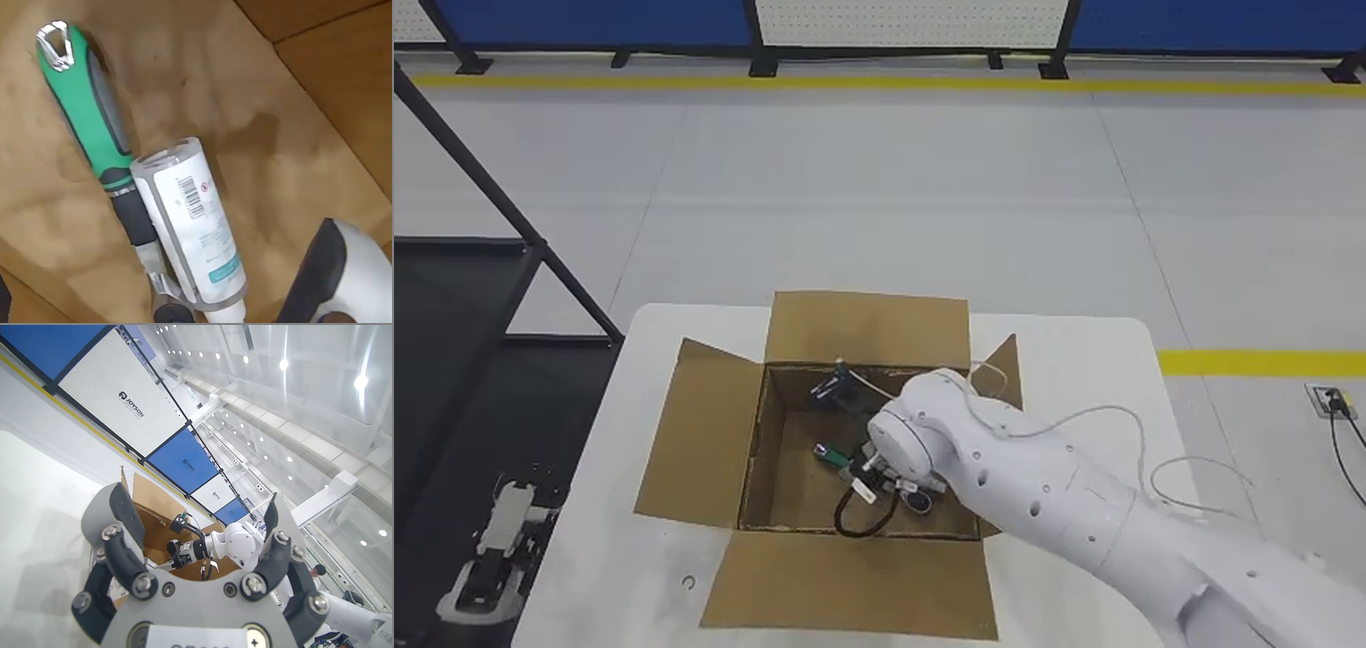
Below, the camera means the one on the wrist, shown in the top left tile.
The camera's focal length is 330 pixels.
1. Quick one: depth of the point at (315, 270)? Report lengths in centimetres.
approximately 9.4 centimetres
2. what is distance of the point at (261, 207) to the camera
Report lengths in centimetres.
approximately 21.6 centimetres
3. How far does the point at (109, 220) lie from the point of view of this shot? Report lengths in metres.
approximately 0.209 metres
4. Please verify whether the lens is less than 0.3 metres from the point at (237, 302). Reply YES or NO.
YES
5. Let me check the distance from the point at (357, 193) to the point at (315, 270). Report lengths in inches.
approximately 5.7 inches
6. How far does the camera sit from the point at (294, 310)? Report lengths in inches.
approximately 3.7 inches
